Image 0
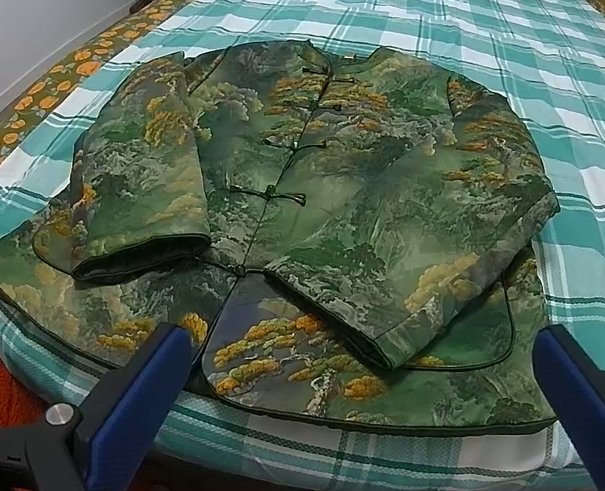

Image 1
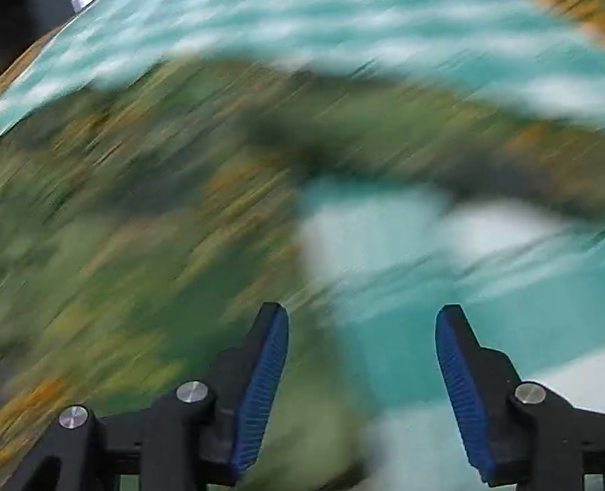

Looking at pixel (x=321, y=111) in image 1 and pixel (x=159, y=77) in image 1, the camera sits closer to pixel (x=321, y=111) in image 1.
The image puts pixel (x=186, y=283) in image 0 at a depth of 0.359 meters.
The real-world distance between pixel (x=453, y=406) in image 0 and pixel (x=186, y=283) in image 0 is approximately 0.242 meters.
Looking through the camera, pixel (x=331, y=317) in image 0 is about 0.334 meters away.
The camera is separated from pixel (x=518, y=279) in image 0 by 0.328 meters.
